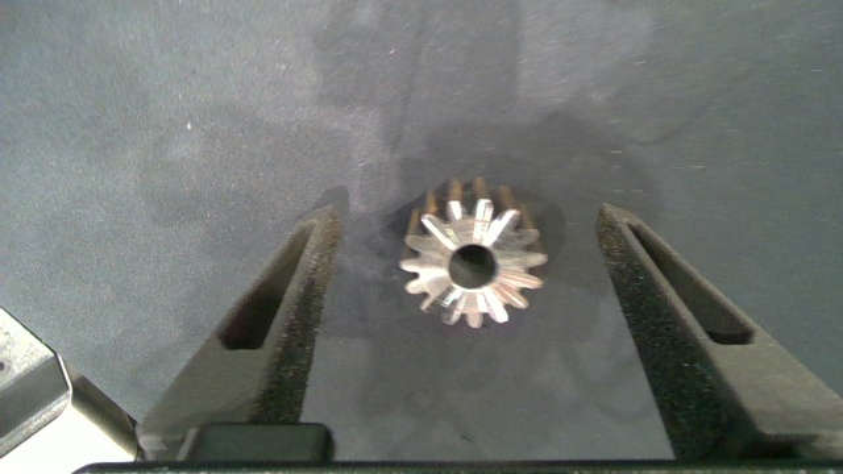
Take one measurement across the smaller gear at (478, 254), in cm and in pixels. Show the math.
Real size ≈ 3.8 cm
Opposite edges: (406, 239), (536, 266)
Size in the image = √((536 − 406)² + (266 − 239)²) = 133 px
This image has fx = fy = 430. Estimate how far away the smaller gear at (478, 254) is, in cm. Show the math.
Distance from the camera = focal length × real size / size in the image = 430 × 3.8 / 133 = 12.3 cm
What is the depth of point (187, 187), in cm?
14.6
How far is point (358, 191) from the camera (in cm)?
14.4
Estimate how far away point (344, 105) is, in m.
0.133
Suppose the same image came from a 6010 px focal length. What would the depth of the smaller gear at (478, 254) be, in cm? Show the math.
Distance from the camera = focal length × real size / size in the image = 6010 × 3.8 / 133 = 171.7 cm
